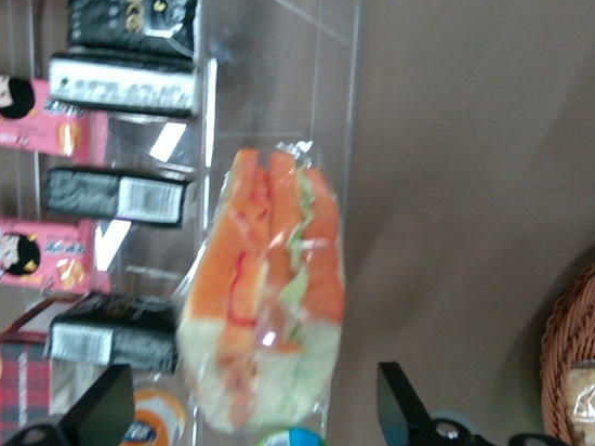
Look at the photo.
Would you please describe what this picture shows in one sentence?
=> A gripper's dark fingers reach in from the bottom edge towards a sandwich in clear plastic, with pink and black snack packets in a clear holder on the left and part of a brown woven basket on the right.
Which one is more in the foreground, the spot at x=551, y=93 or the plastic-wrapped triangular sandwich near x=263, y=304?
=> The plastic-wrapped triangular sandwich near x=263, y=304 is closest.
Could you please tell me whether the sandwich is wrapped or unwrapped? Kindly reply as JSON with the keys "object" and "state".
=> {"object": "sandwich", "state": "wrapped"}
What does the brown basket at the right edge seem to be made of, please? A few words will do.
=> Woven wicker or a similar material
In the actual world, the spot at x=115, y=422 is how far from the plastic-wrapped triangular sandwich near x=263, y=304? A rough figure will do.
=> About 58mm apart.
